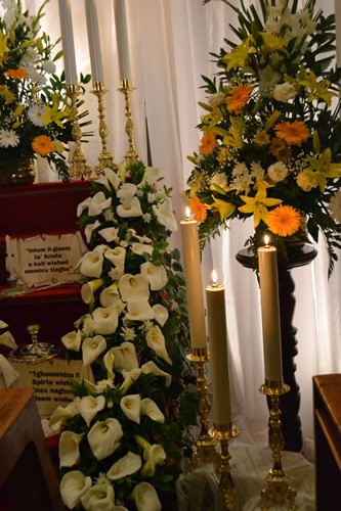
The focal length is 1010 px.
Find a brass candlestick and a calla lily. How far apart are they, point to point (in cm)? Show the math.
Brass candlestick: at (203, 411), depth ~ 295.3 cm
Calla lily: at (104, 437), depth ~ 286.1 cm
Gap in the image plane ~ 28.8 cm
Depth gap = 295.3 - 286.1 = 9.2 cm
Distance = sqrt(gap in the image plane**2 + depth gap**2) = sqrt(28.8**2 + 9.2**2) = 30.2 cm
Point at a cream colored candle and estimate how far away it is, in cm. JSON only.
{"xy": [218, 353], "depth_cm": 258.0}
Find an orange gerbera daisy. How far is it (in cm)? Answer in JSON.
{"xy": [284, 220], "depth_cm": 315.5}
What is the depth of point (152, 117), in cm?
414.6
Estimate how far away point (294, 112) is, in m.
3.256
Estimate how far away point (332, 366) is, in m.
4.073
